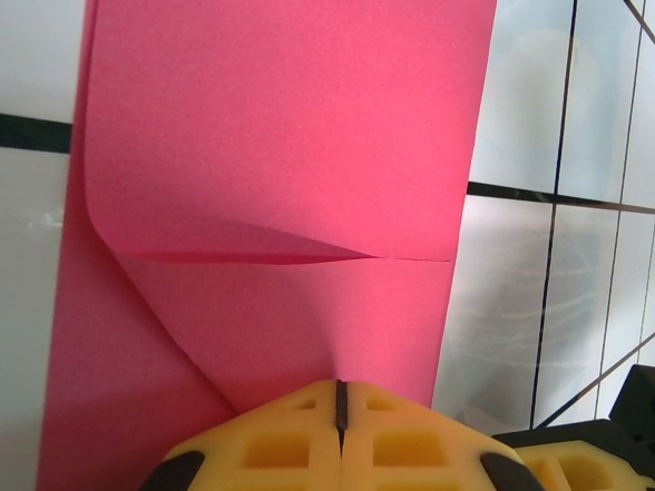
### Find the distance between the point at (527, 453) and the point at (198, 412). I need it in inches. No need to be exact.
4 inches

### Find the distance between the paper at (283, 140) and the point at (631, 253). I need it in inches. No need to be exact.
11 inches

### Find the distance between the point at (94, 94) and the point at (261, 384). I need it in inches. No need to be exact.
2 inches

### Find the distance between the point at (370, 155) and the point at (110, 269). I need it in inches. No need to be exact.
2 inches

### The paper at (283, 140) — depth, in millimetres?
81 millimetres

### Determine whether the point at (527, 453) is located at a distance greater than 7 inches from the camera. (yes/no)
No

